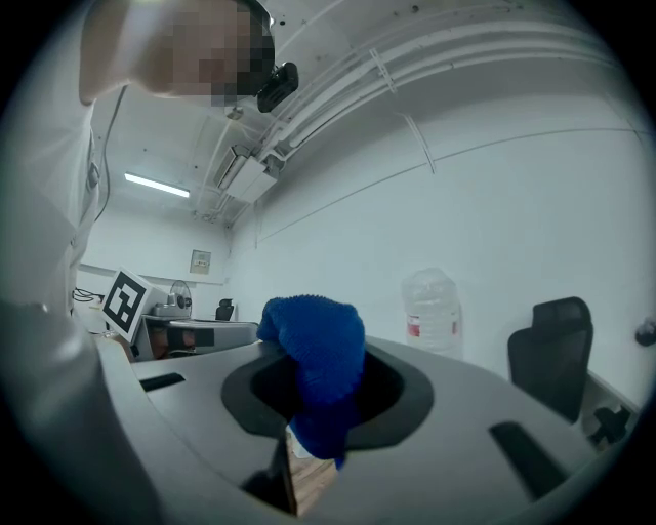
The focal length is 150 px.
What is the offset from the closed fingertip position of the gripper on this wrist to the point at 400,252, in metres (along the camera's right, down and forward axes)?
(0.450, -0.092, 0.820)

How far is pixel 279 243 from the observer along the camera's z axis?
6.177 feet

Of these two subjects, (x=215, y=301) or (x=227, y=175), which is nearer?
(x=227, y=175)

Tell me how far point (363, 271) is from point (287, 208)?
132.9 centimetres

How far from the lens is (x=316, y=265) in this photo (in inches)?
55.07

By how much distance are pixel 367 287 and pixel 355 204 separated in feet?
2.183

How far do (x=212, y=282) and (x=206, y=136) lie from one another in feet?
9.636

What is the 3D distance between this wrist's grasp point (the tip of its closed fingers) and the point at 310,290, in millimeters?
1330

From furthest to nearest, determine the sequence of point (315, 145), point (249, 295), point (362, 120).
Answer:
point (249, 295) → point (315, 145) → point (362, 120)

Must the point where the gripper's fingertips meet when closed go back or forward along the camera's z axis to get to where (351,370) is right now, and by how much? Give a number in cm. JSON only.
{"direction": "back", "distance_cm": 4.0}

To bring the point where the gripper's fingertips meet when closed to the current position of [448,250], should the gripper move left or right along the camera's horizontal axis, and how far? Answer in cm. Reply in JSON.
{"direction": "right", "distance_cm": 66.6}

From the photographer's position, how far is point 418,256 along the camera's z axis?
0.847 m

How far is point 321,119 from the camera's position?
3.470 feet

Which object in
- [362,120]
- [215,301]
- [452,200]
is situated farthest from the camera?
[215,301]

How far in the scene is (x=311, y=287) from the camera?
139.8cm

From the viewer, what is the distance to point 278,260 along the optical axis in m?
1.844

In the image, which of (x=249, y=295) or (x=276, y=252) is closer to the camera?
(x=276, y=252)

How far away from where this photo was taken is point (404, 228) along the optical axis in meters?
0.930

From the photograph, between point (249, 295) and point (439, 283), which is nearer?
point (439, 283)

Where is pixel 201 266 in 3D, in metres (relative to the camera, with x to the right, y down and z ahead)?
(-2.912, 0.162, 2.934)

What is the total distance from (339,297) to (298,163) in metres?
1.837

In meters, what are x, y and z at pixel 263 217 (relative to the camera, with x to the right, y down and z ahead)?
(-1.055, -0.659, 2.334)

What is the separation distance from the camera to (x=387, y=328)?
892 millimetres

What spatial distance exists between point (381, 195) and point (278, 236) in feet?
4.481

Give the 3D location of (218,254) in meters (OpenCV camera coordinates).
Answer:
(-2.653, -0.099, 3.253)

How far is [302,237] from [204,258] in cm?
296.3

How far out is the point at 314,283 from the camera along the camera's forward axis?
138.0 cm
